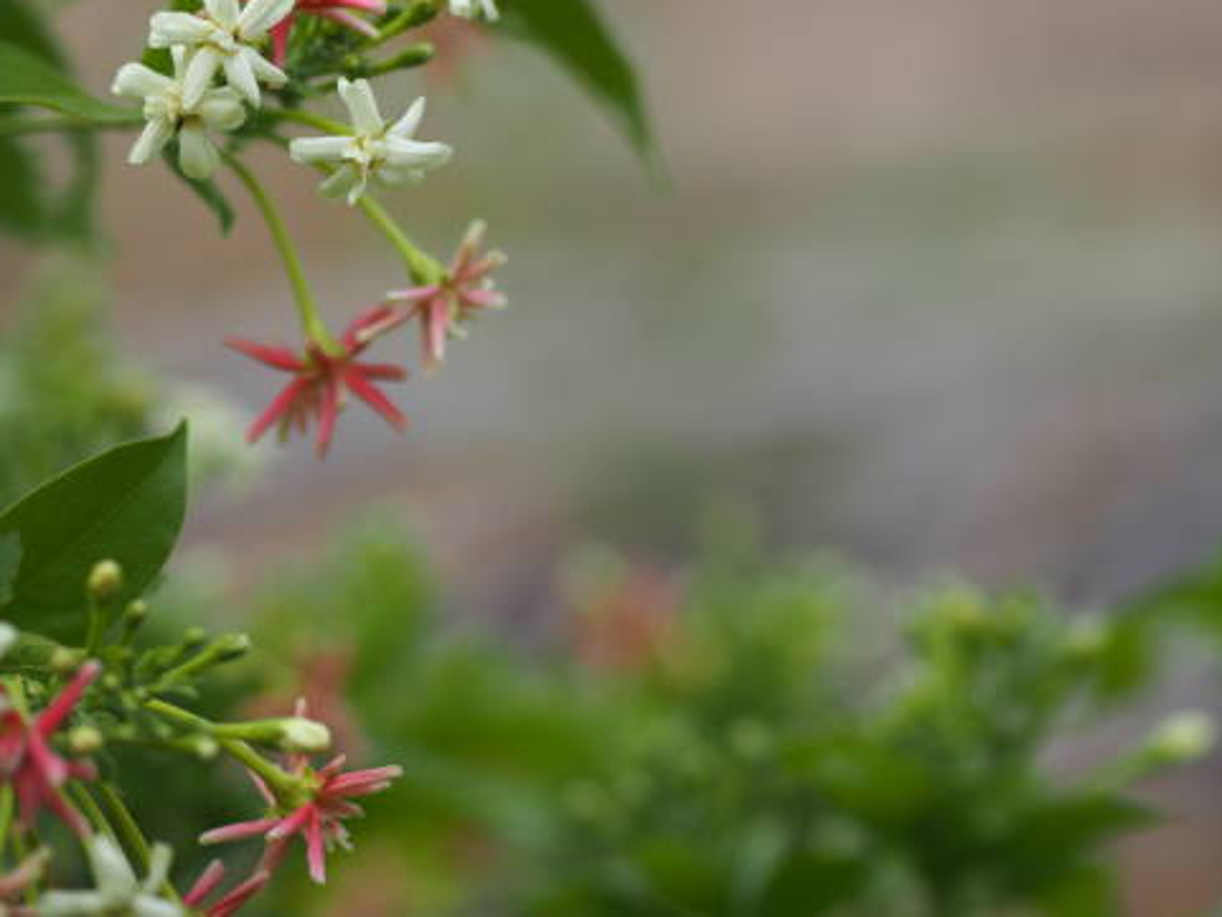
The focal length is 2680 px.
The direct distance between the green leaf at column 69, row 542 and the rangoon creeper flower at column 308, row 811 works out to 6.2 centimeters.
The real-world width of the white flower at column 372, row 146 is close to 2.7 centimeters.
The true width of the green stem at column 288, row 255 is 0.3 centimeters.
As the crow flies, the white flower at column 372, row 146 to the green stem at column 288, row 255 is 3.5 centimeters.
To fit around the rangoon creeper flower at column 308, row 811, the fingers should spread 3.1 centimeters.
